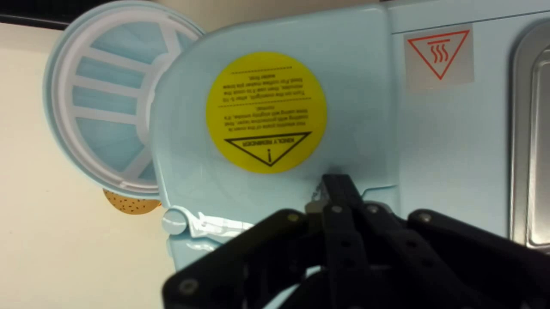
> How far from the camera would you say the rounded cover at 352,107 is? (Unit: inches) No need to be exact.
7 inches
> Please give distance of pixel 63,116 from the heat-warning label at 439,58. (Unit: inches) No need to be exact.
9 inches
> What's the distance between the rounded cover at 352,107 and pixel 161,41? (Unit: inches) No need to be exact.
5 inches
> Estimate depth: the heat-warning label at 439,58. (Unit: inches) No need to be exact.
7 inches
